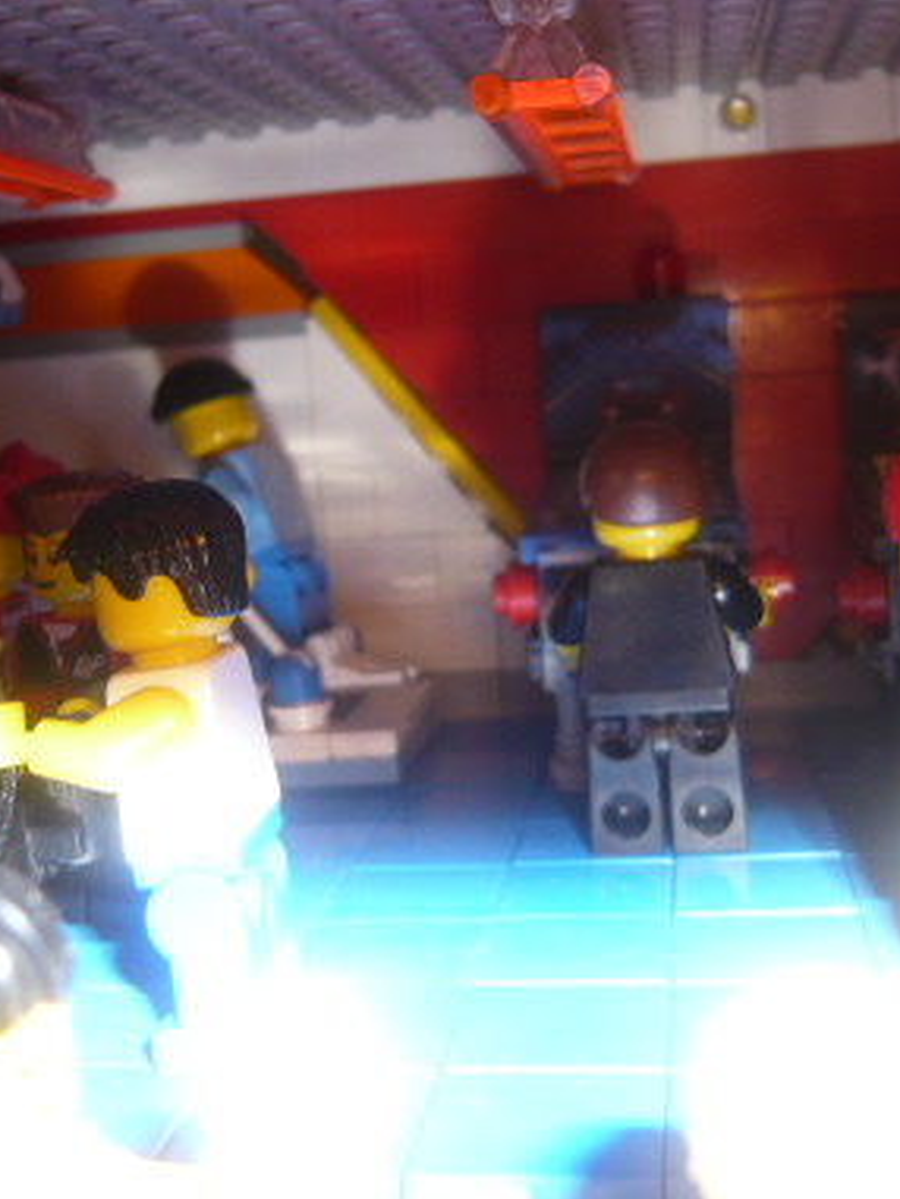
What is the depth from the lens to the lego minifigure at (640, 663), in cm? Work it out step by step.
Edge pixels: (664, 420), (630, 854)
Actual size across the view ≈ 4.5 cm
Size in the image = √((664 - 630)² + (854 - 420)²) = 435 px
Focal length ≈ 1630 px
Distance from the camera = focal length × actual size / size in the image = 1630 × 4.5 / 435 = 16.9 cm
